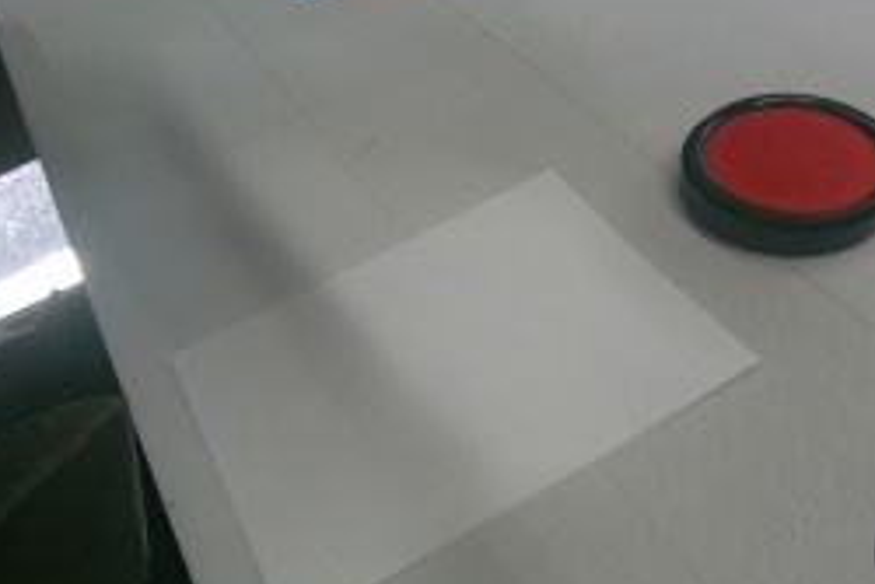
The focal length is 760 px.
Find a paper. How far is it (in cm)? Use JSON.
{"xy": [460, 379], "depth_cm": 22.6}
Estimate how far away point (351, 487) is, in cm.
21.0
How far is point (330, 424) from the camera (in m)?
0.22
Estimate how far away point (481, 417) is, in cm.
21.8
